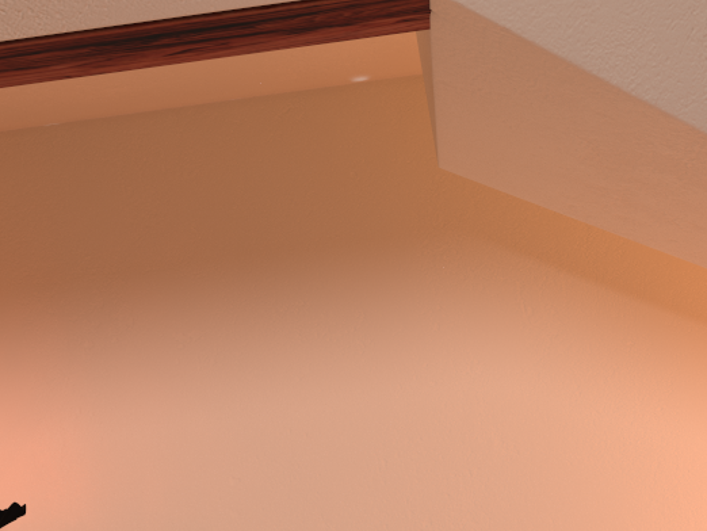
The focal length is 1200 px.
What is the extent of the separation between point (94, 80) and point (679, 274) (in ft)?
4.28

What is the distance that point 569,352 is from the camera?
8.51 ft

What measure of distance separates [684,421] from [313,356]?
0.82m

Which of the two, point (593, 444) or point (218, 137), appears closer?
point (593, 444)

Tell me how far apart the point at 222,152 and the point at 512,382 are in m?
0.83

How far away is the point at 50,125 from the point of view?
280cm

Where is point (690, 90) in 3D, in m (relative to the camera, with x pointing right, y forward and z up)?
(0.39, 1.41, 0.20)

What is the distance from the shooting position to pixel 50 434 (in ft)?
8.72

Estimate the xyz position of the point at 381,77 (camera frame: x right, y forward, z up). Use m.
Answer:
(0.06, 2.75, 0.42)

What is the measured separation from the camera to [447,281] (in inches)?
104

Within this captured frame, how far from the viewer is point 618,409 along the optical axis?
2.56 m

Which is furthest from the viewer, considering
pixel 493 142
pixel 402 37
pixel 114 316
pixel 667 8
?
pixel 114 316

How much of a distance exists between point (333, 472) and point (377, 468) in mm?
95

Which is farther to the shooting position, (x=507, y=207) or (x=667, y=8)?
(x=507, y=207)

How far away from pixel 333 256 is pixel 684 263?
0.77 meters

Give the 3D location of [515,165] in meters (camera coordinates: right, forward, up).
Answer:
(0.26, 1.92, 0.16)

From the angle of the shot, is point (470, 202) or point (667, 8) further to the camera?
point (470, 202)

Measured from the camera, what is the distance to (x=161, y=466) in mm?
2625

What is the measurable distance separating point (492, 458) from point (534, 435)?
10cm

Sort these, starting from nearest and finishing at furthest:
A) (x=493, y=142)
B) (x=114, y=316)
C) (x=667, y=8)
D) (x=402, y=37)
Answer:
1. (x=667, y=8)
2. (x=493, y=142)
3. (x=402, y=37)
4. (x=114, y=316)

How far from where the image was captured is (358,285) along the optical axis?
266 cm

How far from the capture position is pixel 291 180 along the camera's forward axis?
8.94 ft

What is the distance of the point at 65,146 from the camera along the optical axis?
278 centimetres
